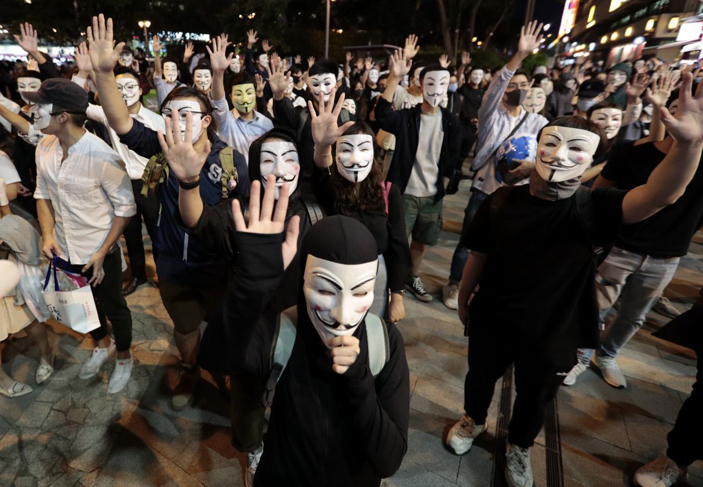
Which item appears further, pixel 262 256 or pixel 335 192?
pixel 335 192

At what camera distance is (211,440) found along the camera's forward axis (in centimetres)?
265

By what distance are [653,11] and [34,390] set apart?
172ft

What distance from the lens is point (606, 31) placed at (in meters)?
53.4

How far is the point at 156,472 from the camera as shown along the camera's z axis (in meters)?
2.43

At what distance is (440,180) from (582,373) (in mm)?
2157

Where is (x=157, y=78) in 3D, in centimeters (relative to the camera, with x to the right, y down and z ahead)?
(-299, -254, 605)

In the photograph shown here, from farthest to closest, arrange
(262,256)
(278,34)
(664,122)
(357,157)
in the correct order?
(278,34) → (357,157) → (664,122) → (262,256)

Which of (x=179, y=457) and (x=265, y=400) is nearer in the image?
(x=265, y=400)

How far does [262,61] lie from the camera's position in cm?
1046

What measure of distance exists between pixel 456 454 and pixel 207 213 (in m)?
2.21

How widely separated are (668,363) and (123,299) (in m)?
4.77

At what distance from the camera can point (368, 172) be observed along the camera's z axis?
2449 mm

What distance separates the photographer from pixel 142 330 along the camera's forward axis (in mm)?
3707

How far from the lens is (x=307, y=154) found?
11.8ft

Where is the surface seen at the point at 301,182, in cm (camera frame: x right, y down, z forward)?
(-30, -37, 240)

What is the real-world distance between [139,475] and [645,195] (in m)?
3.06

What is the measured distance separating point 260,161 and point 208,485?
1945 millimetres

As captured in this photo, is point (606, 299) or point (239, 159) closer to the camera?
point (239, 159)

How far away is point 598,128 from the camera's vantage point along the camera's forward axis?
1943mm

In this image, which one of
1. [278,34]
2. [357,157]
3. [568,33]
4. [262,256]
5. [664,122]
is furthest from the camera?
[568,33]

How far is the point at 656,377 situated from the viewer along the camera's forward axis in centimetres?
345

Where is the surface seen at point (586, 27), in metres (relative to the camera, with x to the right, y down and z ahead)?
(36.48, -33.49, 61.09)
